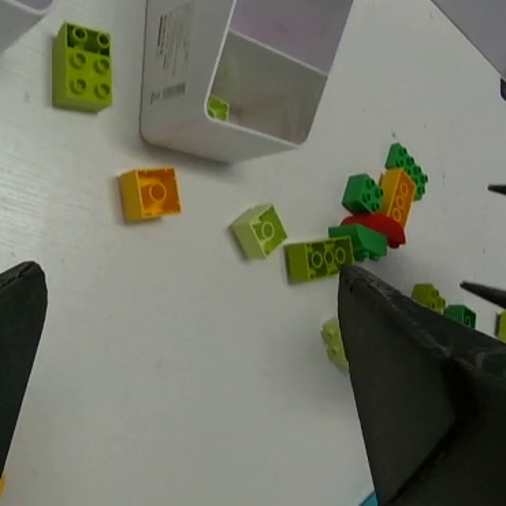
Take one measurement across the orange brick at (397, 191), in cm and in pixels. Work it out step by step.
Actual size ~ 5.4 cm
Opposite edges: (397, 168), (397, 220)
Size in pixels = 220 - 168 = 52 px
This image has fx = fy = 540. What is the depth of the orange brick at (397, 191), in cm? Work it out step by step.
Depth = focal length * actual size / size in pixels = 540 * 5.4 / 52 = 56.1 cm
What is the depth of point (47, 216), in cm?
32.2
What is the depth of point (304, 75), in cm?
36.5
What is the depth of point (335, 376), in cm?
47.5
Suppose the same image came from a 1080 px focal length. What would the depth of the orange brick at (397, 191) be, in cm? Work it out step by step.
Depth = focal length * actual size / size in pixels = 1080 * 5.4 / 52 = 112.2 cm
